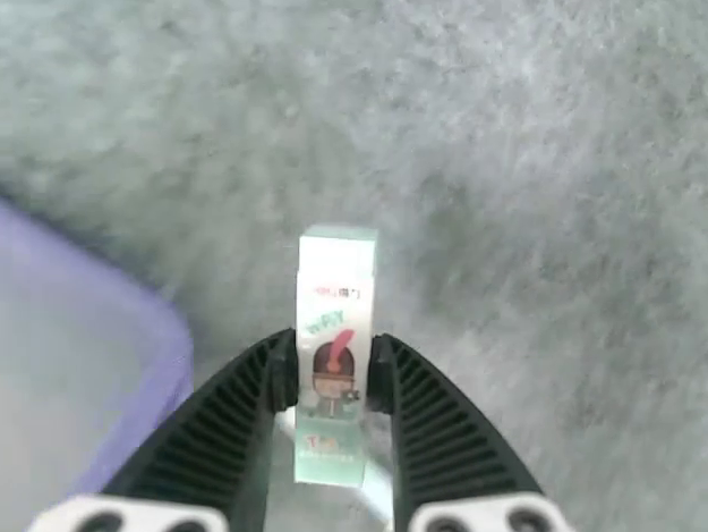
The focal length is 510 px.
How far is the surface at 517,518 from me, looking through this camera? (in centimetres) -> 7.4 cm
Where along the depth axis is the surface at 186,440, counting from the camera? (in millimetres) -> 90 mm
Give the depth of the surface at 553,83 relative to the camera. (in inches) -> 7.1 in
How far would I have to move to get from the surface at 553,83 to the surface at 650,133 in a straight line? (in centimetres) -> 4.1 cm
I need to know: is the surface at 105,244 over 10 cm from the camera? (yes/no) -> yes
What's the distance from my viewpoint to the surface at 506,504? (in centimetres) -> 7.5 cm
